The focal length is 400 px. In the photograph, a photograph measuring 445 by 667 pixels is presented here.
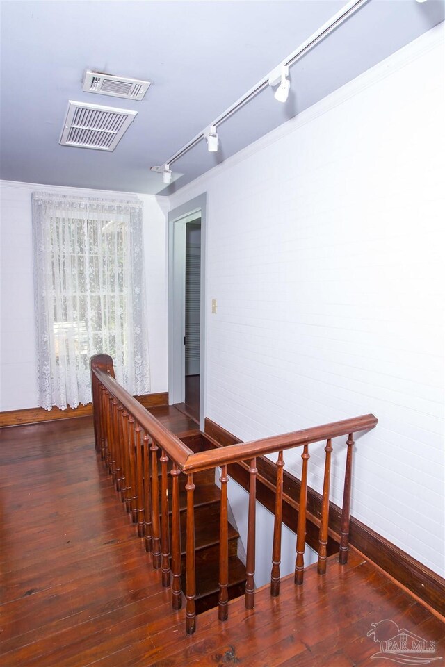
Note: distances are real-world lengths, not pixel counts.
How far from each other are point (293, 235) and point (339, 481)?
1.48 meters

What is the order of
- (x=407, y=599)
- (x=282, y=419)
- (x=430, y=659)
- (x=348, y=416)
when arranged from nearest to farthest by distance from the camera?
(x=430, y=659) → (x=407, y=599) → (x=348, y=416) → (x=282, y=419)

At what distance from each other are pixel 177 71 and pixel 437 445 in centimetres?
208

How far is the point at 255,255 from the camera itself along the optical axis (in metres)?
2.93

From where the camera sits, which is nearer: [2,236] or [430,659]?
[430,659]

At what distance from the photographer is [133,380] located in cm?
447

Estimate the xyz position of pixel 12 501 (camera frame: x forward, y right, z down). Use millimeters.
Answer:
(2596, -1374, 1105)

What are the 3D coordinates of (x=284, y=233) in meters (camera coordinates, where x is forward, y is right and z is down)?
(2.59, 0.41, -0.66)

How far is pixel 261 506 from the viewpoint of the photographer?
296cm

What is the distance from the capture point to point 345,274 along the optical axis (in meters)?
2.10

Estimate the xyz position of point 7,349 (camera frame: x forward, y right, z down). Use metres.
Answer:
(3.97, -2.16, 0.16)

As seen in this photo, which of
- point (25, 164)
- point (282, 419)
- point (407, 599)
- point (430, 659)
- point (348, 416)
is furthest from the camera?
point (25, 164)

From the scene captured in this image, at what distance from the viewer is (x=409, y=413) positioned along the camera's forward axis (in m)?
1.79

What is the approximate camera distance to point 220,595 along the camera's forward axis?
1589mm

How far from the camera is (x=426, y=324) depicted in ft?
5.58

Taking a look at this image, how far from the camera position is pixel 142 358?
4.51m

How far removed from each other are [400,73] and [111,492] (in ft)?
9.45

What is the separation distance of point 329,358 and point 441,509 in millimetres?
882

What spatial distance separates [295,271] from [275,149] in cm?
86

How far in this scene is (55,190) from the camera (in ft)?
13.3

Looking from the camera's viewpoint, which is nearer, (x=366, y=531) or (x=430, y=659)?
(x=430, y=659)

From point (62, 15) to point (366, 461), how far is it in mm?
2353

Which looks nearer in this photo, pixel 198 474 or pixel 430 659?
pixel 430 659
